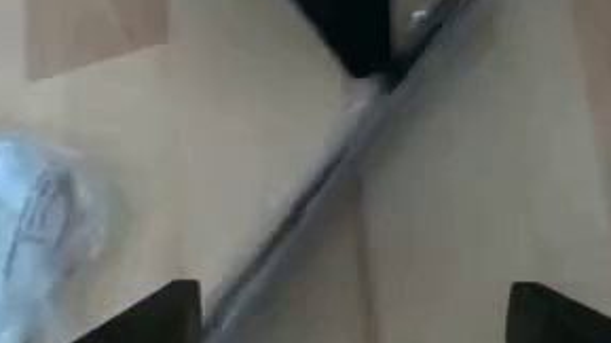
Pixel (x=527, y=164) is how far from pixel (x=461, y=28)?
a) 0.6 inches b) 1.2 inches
b
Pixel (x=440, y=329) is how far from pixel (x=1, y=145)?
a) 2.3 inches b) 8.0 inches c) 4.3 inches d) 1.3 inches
c
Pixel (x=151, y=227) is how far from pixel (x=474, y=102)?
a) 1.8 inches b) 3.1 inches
b
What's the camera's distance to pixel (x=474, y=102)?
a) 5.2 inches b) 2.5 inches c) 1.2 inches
a
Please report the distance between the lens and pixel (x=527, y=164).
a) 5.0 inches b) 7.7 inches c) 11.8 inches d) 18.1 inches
a
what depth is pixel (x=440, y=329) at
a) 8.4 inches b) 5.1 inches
b
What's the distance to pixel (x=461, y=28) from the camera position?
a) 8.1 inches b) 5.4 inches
b
